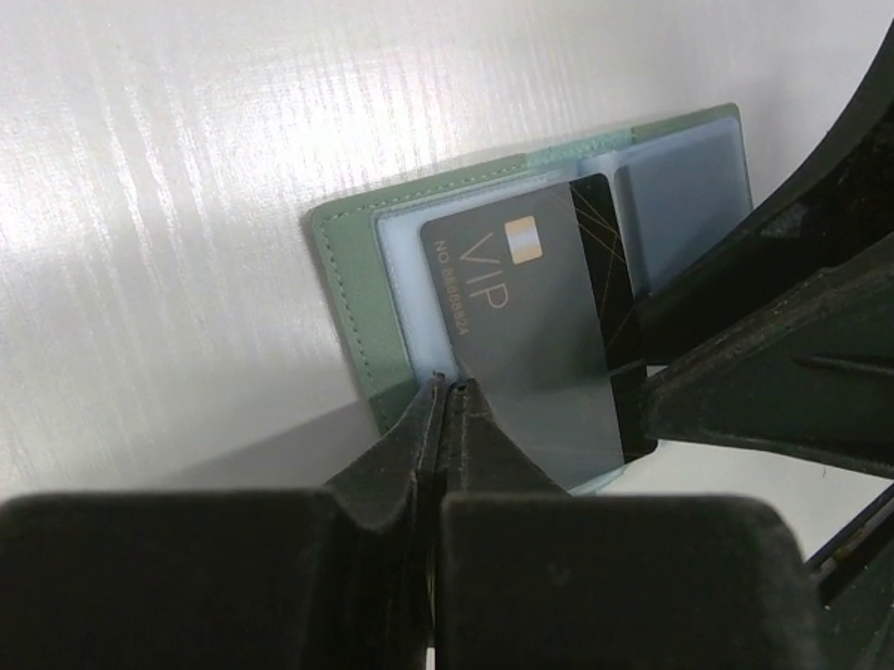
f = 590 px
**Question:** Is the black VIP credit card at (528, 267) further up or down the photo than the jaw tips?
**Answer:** up

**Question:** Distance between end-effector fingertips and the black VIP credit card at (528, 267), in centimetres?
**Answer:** 3.9

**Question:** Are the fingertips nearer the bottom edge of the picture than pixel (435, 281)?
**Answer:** yes

